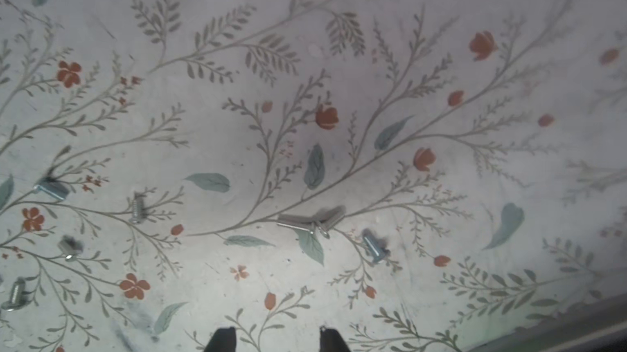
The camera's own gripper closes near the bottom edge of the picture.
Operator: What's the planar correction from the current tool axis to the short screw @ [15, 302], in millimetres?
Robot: 171 millimetres to the left, then 54 millimetres down
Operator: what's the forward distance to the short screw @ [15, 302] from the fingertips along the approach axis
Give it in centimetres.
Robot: 6.5 centimetres
